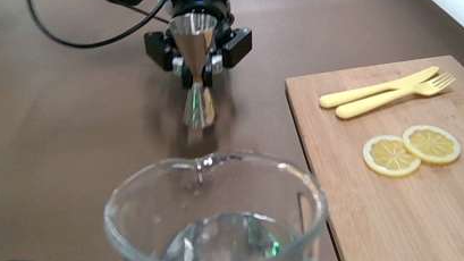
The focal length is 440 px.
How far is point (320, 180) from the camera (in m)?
0.434
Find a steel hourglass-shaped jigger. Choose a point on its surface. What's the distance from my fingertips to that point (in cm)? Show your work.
Where the fingertips would meet: pixel (240, 242), depth ≈ 16.4 cm
Steel hourglass-shaped jigger: pixel (192, 30), depth ≈ 46.3 cm
Forward = object depth - fingertip depth = 46.3 - 16.4 = 29.9 cm
Right of the fingertips ≈ -7.0 cm
Down from the fingertips ≈ -11.5 cm
Distance = √(forward² + right² + down²) = √(29.9² + (-7.0)² + (-11.5)²) = 32.8 cm
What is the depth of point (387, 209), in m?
0.394
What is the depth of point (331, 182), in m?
0.429
